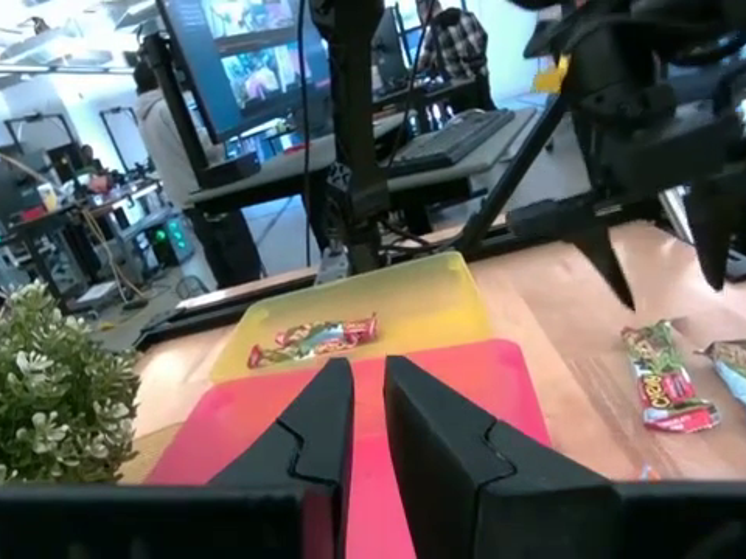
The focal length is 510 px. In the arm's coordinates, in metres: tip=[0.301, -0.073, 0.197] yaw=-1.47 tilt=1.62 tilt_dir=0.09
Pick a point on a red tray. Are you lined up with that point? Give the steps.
Red tray: pixel (369, 373)
Spot straight below the gripper: below the image
Gap right in the image ≈ -0.009 m
Gap up in the image ≈ 0.260 m
Image right, in the arm's axes = (cos(yaw), sin(yaw)) = (cos(-1.47), sin(-1.47)) = (0.101, -0.995)
Image up, in the arm's axes = (-sin(yaw), cos(yaw)) = (0.995, 0.101)
Move = gap right * image right + gap up * image up = -0.009 * (0.101, -0.995) + 0.260 * (0.995, 0.101) = (0.258, 0.035) m
New position = tip + move = (0.301, -0.073) + (0.258, 0.035) = (0.559, -0.038) m
Distance to move = sqrt(0.258^2 + 0.035^2) = 0.260 m
Lined up (within 0.02 m)? 0.260 >= 0.02, so no
